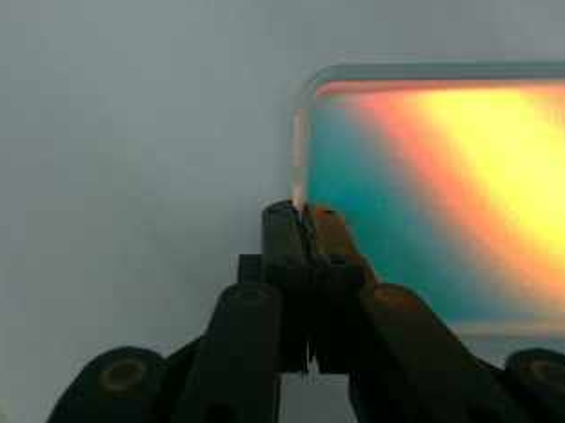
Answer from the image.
Answer this for the image: the surface at [206, 253] closer to the camera than the surface at [533, 356]?
no

How far is the surface at [242, 138] from where the picture was taken? Roughly is fine.
about 112 millimeters

Please verify whether the lens is less than 60 millimeters from the surface at [513, 149].
no

Range to the surface at [253, 131]? Roughly is fine.
about 112 millimeters

The surface at [307, 73] — depth? Roughly is fine.
about 110 millimeters

Camera-to-surface at [140, 24] range? Roughly is fine.
about 110 millimeters

What's the as-the-crow-flies distance from the surface at [307, 73] to the surface at [206, 253]? Roughly is fine.
about 59 millimeters

